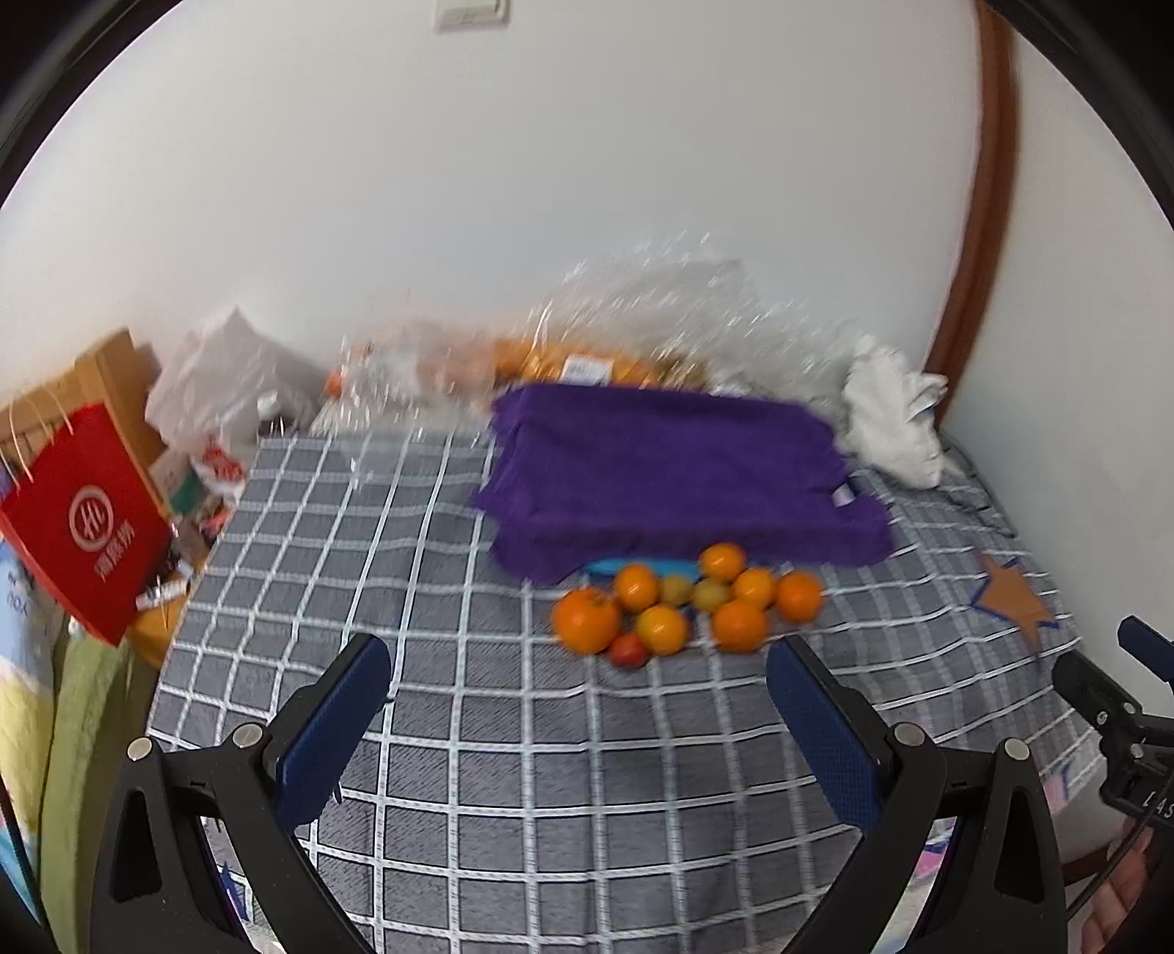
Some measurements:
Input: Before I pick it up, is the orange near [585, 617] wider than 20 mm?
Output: yes
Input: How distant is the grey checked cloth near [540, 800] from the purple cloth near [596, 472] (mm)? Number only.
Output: 283
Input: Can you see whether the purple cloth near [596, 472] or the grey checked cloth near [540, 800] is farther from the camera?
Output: purple cloth
